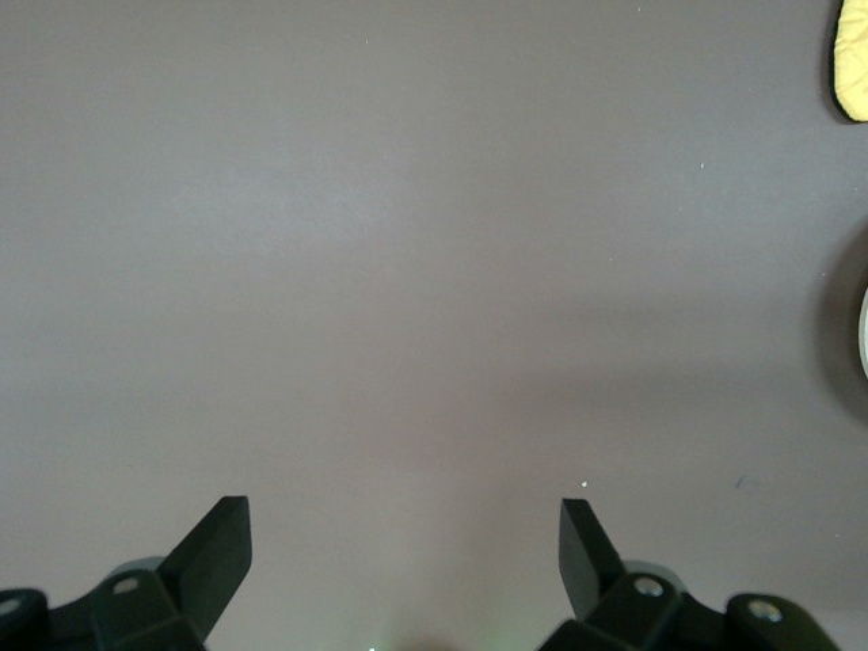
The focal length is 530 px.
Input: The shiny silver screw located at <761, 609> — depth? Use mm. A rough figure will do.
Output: about 95 millimetres
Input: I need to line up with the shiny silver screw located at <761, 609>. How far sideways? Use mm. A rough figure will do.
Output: 69 millimetres to the right
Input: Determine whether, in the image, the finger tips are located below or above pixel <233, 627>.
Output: above
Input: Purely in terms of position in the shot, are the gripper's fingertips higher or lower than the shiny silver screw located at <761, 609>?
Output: higher
